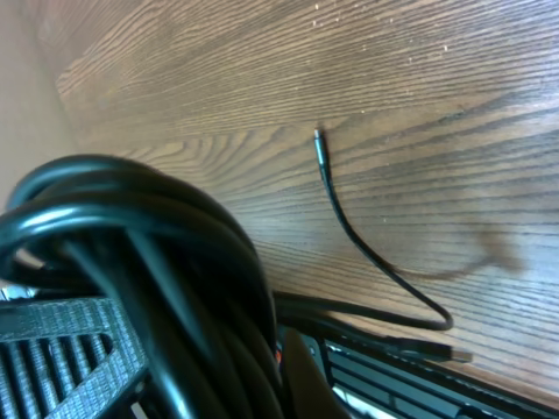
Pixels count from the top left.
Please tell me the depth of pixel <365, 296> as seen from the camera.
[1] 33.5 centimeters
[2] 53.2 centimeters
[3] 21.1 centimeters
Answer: [1]
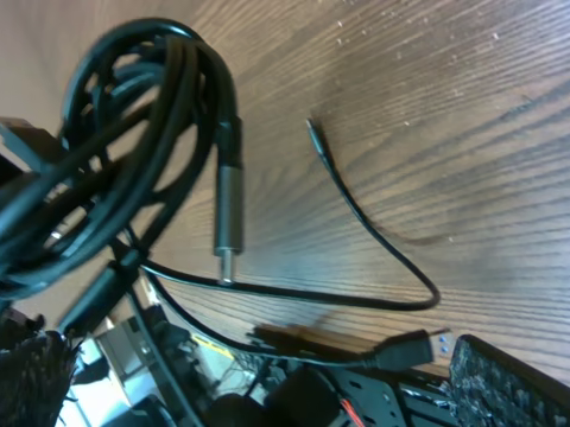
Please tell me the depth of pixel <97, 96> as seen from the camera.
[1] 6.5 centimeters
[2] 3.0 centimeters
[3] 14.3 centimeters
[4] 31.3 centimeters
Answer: [3]
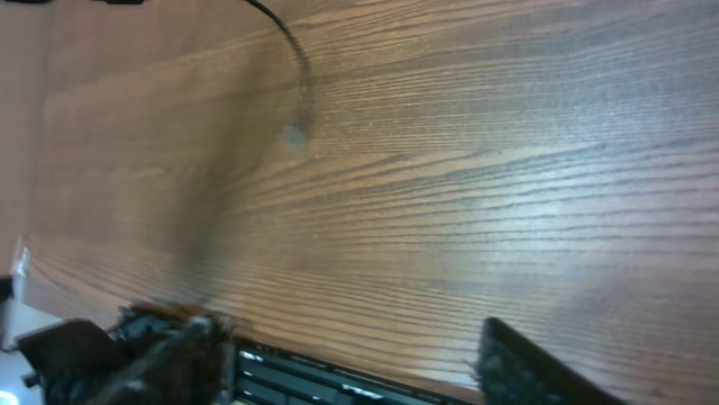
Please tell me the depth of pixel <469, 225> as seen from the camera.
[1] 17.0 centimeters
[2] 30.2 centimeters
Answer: [2]
